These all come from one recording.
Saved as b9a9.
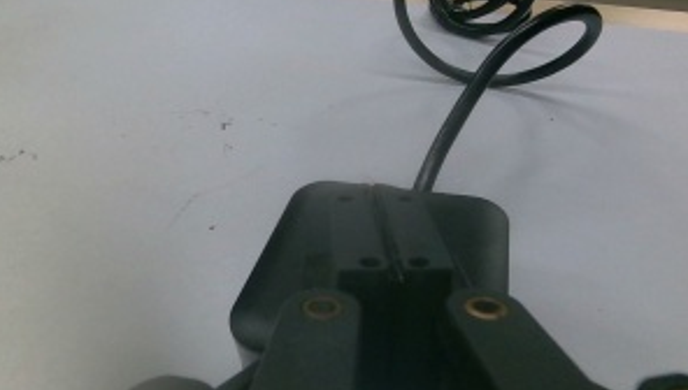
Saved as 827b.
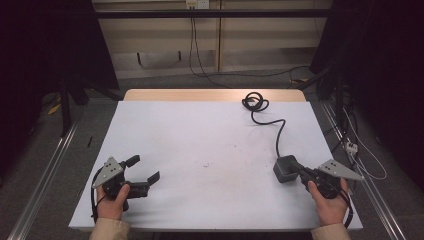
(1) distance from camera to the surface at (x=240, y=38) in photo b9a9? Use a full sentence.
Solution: The camera's distance to the surface at (x=240, y=38) in photo b9a9 comes out to 15.3 inches.
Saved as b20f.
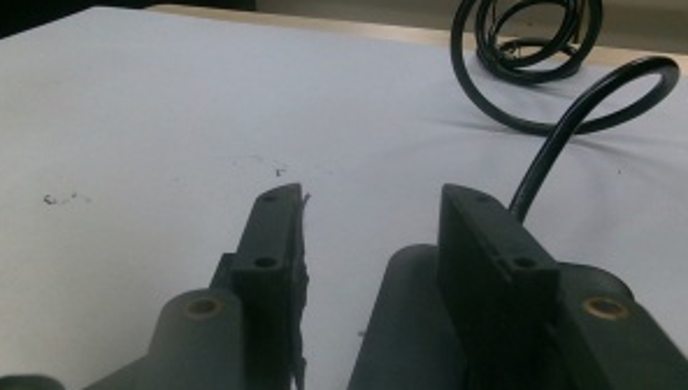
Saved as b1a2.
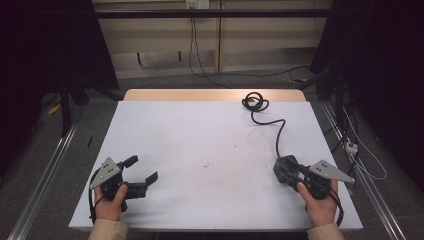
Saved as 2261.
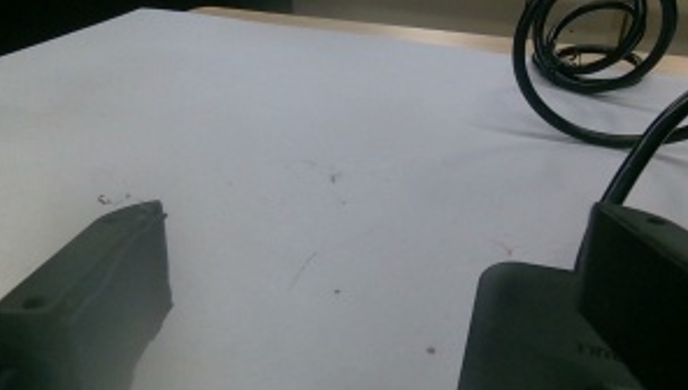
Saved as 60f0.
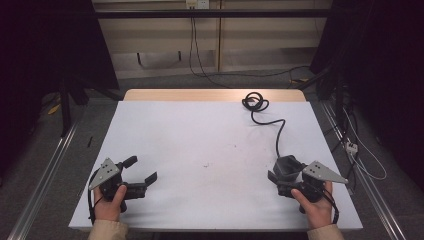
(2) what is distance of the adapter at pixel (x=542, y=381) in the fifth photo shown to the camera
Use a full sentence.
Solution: As far as I can tell, the adapter at pixel (x=542, y=381) in the fifth photo shown is 4.1 inches from the camera.
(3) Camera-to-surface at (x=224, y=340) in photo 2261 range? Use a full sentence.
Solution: The z-distance from the camera to the surface at (x=224, y=340) in photo 2261 is 7.5 inches.
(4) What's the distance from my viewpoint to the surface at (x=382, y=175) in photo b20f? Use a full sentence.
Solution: The camera depth at the surface at (x=382, y=175) in photo b20f is 10.9 inches.
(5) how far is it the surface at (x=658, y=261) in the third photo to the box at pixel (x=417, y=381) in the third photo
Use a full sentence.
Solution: Measured in 3D, the distance from the surface at (x=658, y=261) in the third photo to the box at pixel (x=417, y=381) in the third photo is 6.3 inches.
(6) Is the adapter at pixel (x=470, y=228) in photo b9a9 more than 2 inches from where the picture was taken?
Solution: yes
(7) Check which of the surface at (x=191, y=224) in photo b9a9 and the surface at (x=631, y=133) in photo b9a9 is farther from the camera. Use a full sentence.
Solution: Depth comparison of the surface at (x=191, y=224) in photo b9a9 and the surface at (x=631, y=133) in photo b9a9: the farther is the surface at (x=631, y=133) in photo b9a9.
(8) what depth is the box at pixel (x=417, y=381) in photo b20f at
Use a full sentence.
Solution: Along the camera's viewing axis, the box at pixel (x=417, y=381) in photo b20f is 4.2 inches out.
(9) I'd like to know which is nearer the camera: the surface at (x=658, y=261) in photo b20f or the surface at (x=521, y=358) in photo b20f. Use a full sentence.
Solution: Between the surface at (x=521, y=358) in photo b20f and the surface at (x=658, y=261) in photo b20f, the nearer to the camera turns out to be the surface at (x=521, y=358) in photo b20f.
